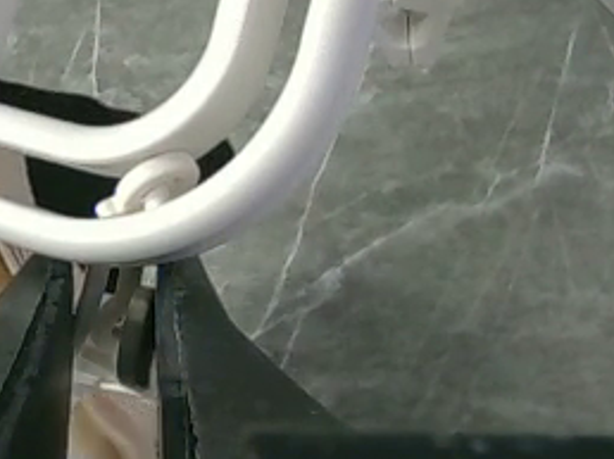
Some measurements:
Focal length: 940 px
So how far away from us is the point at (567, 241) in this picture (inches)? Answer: Around 21.2 in.
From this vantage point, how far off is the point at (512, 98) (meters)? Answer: The point at (512, 98) sits about 0.569 m away.
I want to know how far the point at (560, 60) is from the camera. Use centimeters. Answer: The point at (560, 60) sits about 57.0 cm away.
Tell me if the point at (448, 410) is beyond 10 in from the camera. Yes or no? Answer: Yes
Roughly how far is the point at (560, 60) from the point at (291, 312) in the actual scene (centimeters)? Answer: Somewhere around 21.5 cm.
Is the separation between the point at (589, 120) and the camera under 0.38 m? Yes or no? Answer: No
